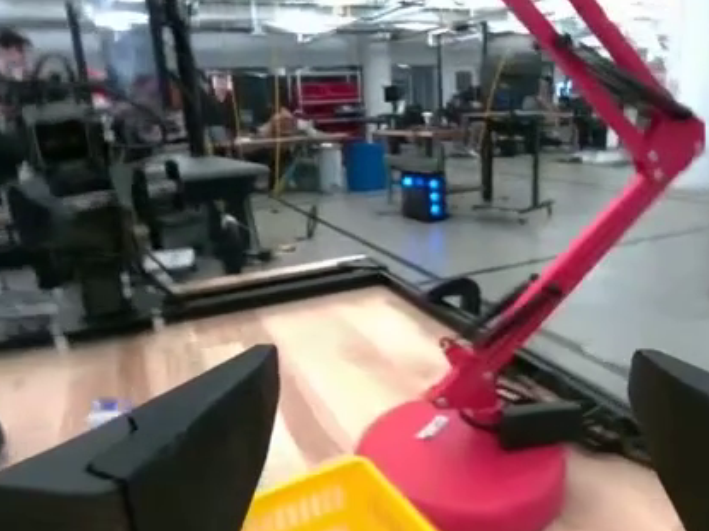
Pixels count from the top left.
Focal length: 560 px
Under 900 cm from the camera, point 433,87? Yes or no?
Yes.

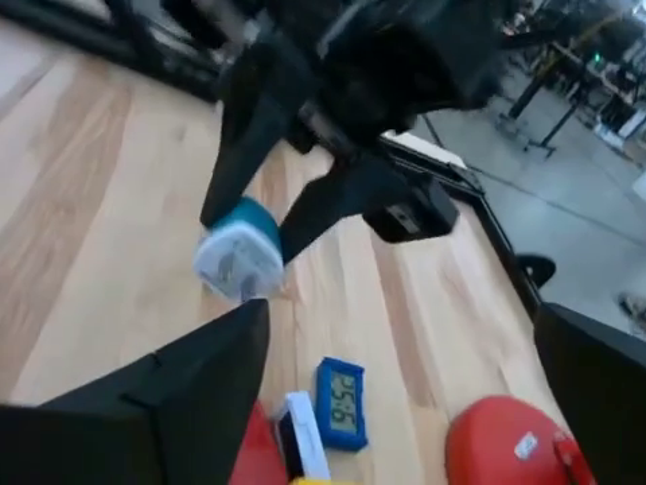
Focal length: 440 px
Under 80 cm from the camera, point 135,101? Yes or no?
Yes.

